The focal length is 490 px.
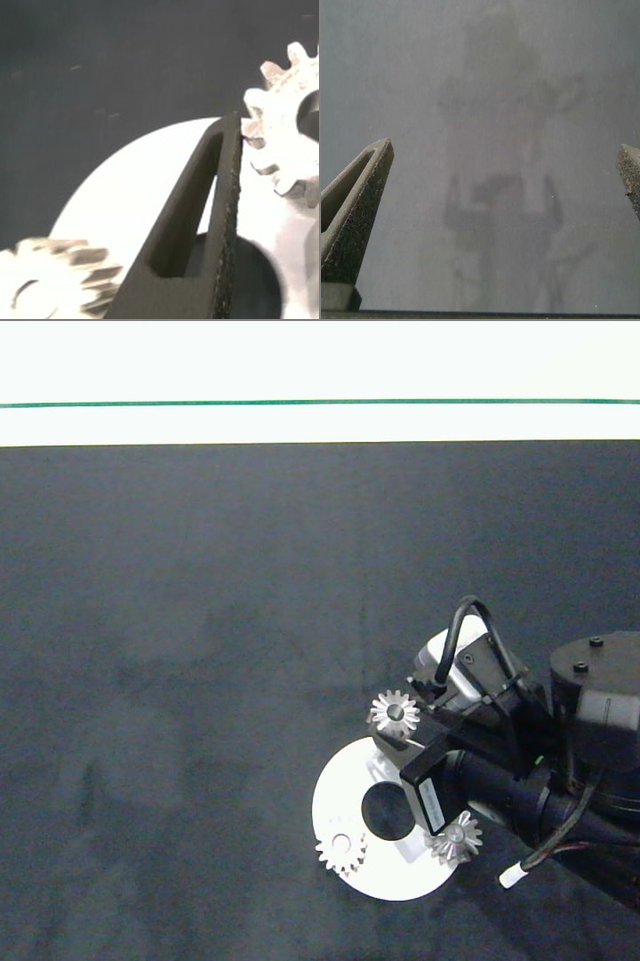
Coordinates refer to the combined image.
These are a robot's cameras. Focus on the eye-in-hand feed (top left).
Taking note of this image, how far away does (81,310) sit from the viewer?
17.2cm

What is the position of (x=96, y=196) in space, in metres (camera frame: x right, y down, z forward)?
(-0.023, 0.014, 0.198)

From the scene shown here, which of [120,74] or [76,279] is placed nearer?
[76,279]

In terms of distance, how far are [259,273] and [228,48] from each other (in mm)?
91

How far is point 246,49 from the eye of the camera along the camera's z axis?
19.7 centimetres

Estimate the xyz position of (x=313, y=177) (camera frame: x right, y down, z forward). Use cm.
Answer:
(3.4, 0.4, 10.4)

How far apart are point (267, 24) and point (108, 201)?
9.5 centimetres

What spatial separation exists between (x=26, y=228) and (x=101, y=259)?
3.9 cm

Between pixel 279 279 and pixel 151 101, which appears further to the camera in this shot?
pixel 151 101

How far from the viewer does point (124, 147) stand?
7.82 inches

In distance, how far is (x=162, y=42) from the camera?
0.209 metres

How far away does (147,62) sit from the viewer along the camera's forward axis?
0.210m

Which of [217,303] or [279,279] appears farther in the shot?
[279,279]

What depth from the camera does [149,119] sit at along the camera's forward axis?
0.205 m

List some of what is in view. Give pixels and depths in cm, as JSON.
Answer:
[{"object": "blurred gear", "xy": [39, 304], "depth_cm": 17.1}, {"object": "disc", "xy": [141, 204], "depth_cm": 19.3}]

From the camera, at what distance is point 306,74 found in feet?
0.353

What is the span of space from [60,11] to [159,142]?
0.079 meters

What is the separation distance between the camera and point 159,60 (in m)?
0.208
